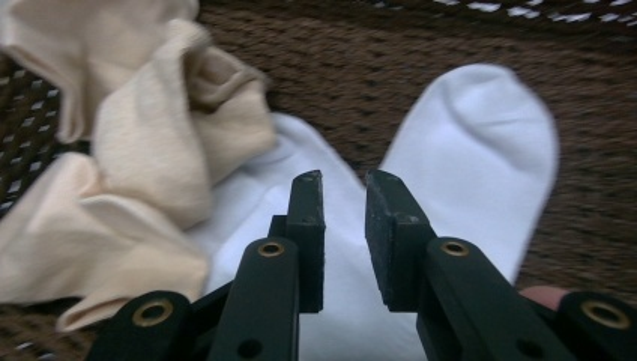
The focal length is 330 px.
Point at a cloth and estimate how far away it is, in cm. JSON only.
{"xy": [478, 128], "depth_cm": 18.8}
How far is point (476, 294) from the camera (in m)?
0.058
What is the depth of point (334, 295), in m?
0.163
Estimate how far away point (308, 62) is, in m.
0.219
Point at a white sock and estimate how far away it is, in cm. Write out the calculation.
Pixel: (472, 155)
Opposite edges: (410, 112), (545, 198)
Apparent size = √((545 - 410)² + (198 - 112)²) = 160 px
Actual size ≈ 8.7 cm
Distance from the camera = focal length · actual size / apparent size = 330 · 8.7 / 160 = 17.9 cm
